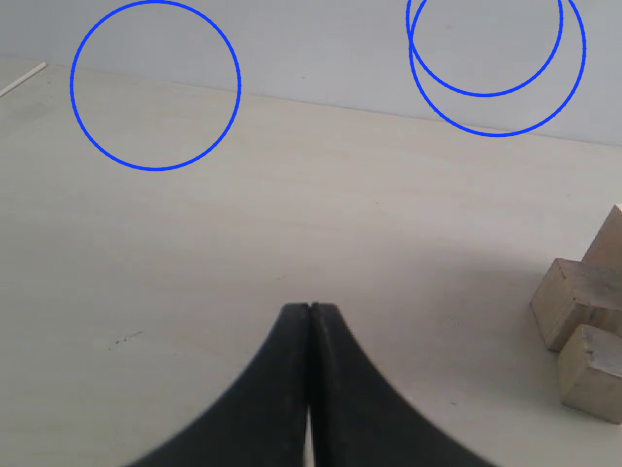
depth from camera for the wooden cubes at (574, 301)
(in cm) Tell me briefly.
Somewhere near 33.2 centimeters.

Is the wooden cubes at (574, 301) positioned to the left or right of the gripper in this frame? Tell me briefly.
Right.

